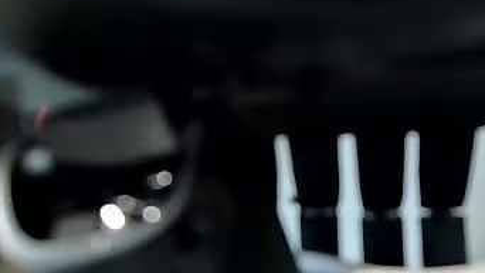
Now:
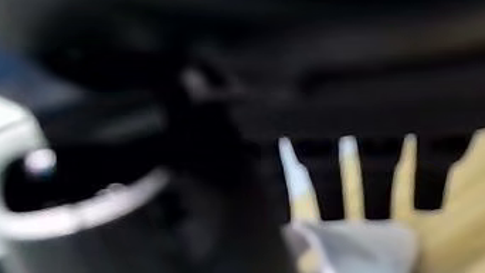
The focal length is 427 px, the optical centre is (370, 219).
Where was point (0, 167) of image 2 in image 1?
on the gripper
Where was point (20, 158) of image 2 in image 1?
on the gripper
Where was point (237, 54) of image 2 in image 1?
on the gripper
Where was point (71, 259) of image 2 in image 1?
on the gripper
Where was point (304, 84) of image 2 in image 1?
on the gripper
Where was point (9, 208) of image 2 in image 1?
on the gripper
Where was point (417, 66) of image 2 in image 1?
on the gripper
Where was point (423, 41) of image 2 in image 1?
on the gripper
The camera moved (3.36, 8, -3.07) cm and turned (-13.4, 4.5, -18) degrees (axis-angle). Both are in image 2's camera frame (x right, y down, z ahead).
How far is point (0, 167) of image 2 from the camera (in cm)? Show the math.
Same point in image 1: it moves with the camera, so can't triangulate
Depth ≈ 6.5 cm
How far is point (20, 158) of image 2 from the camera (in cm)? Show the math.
Same point in image 1: it moves with the camera, so can't triangulate
Depth ≈ 6.6 cm
